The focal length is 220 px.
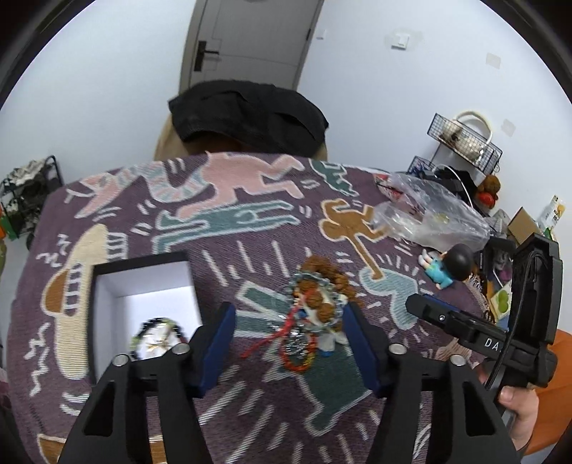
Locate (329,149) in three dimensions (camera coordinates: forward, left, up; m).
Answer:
(1.275, -0.261, 0.623)

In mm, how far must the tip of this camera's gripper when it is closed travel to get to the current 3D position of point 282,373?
104

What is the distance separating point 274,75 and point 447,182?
1.501 m

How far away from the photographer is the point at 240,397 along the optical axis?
16.2 cm

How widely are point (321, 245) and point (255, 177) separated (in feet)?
0.630

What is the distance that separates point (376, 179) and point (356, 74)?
34.60 inches

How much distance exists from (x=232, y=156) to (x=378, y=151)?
34.03 inches

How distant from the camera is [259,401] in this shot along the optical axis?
16.4 centimetres

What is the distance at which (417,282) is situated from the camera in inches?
12.68

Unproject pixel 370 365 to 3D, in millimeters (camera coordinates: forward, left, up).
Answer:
(74, -33, -46)

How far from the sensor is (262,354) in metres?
0.197

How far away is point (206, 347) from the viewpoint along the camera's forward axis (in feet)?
0.253

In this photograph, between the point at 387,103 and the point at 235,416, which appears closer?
the point at 235,416

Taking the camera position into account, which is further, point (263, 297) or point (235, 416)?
point (263, 297)

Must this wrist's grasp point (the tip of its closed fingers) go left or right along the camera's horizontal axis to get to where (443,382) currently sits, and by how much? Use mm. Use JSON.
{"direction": "right", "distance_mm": 59}

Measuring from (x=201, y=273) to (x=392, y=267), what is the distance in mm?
287

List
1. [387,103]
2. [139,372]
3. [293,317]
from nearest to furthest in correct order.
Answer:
[139,372], [293,317], [387,103]

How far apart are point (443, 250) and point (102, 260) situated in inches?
21.92

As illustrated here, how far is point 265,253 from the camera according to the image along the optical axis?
29.0 cm

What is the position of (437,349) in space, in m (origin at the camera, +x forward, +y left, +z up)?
(0.231, -0.209, -0.141)

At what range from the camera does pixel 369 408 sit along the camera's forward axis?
171 mm

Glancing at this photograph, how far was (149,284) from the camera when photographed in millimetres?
196

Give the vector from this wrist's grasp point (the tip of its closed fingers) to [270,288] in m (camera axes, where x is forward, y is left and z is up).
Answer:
(0.124, 0.020, -0.012)

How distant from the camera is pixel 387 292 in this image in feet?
0.958

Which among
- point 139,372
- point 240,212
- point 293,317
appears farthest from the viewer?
point 240,212

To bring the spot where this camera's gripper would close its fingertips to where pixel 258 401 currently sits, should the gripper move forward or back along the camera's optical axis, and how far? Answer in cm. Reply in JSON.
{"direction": "forward", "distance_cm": 3.3}

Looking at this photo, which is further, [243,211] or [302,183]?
[302,183]
